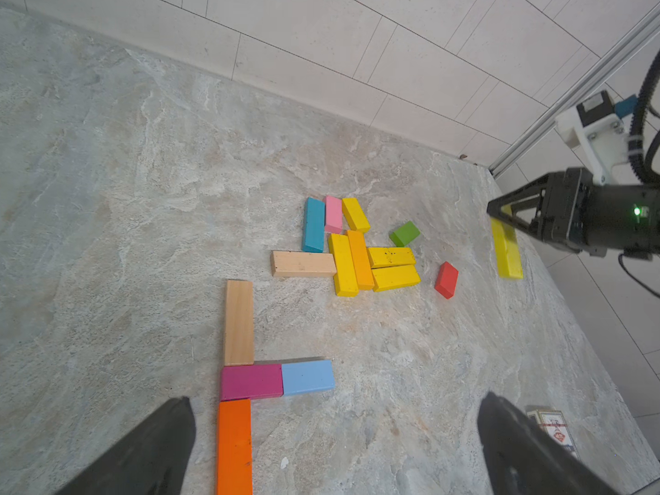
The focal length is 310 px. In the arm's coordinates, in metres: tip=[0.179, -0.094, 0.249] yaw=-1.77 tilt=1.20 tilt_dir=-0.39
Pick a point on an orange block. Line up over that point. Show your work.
Orange block: at (235, 411)
Where the gripper would land: (214, 469)
Error right in the picture ≈ 0.008 m
Error up in the picture ≈ 0.039 m
Picture right, in the arm's axes = (cos(yaw), sin(yaw)) = (cos(-1.77), sin(-1.77)) = (-0.198, -0.980)
Picture up, in the arm's axes = (-sin(yaw), cos(yaw)) = (0.980, -0.198)
Move = error right · picture right + error up · picture up = 0.008 · (-0.198, -0.980) + 0.039 · (0.980, -0.198) = (0.037, -0.016) m
Goal = tip + move = (0.179, -0.094) + (0.037, -0.016) = (0.216, -0.110) m
Distance to move = √(0.037² + (-0.016)²) = 0.040 m
Already lined up (within 0.02 m)? 0.040 ≥ 0.02, so no
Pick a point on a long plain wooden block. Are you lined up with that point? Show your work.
Long plain wooden block: at (238, 298)
Where the gripper would land: (214, 469)
Error right in the picture ≈ -0.010 m, ignoring height (the point only appears right of the landing spot because of the viewpoint)
Error up in the picture ≈ 0.140 m
Picture right, in the arm's axes = (cos(yaw), sin(yaw)) = (cos(-1.77), sin(-1.77)) = (-0.198, -0.980)
Picture up, in the arm's axes = (-sin(yaw), cos(yaw)) = (0.980, -0.198)
Move = error right · picture right + error up · picture up = -0.010 · (-0.198, -0.980) + 0.140 · (0.980, -0.198) = (0.139, -0.018) m
Goal = tip + move = (0.179, -0.094) + (0.139, -0.018) = (0.318, -0.112) m
Distance to move = √(0.139² + (-0.018)²) = 0.140 m
Lined up (within 0.02 m)? 0.140 ≥ 0.02, so no
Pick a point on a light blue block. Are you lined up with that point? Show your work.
Light blue block: at (309, 377)
Where the gripper would land: (214, 469)
Error right in the picture ≈ 0.077 m
Error up in the picture ≈ 0.075 m
Picture right, in the arm's axes = (cos(yaw), sin(yaw)) = (cos(-1.77), sin(-1.77)) = (-0.198, -0.980)
Picture up, in the arm's axes = (-sin(yaw), cos(yaw)) = (0.980, -0.198)
Move = error right · picture right + error up · picture up = 0.077 · (-0.198, -0.980) + 0.075 · (0.980, -0.198) = (0.058, -0.090) m
Goal = tip + move = (0.179, -0.094) + (0.058, -0.090) = (0.237, -0.184) m
Distance to move = √(0.058² + (-0.090)²) = 0.107 m
Lined up (within 0.02 m)? 0.107 ≥ 0.02, so no
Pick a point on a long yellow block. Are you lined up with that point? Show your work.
Long yellow block: at (339, 243)
Where the gripper would land: (214, 469)
Error right in the picture ≈ 0.114 m
Error up in the picture ≈ 0.253 m
Picture right, in the arm's axes = (cos(yaw), sin(yaw)) = (cos(-1.77), sin(-1.77)) = (-0.198, -0.980)
Picture up, in the arm's axes = (-sin(yaw), cos(yaw)) = (0.980, -0.198)
Move = error right · picture right + error up · picture up = 0.114 · (-0.198, -0.980) + 0.253 · (0.980, -0.198) = (0.225, -0.162) m
Goal = tip + move = (0.179, -0.094) + (0.225, -0.162) = (0.404, -0.256) m
Distance to move = √(0.225² + (-0.162)²) = 0.277 m
Lined up (within 0.02 m)? 0.277 ≥ 0.02, so no
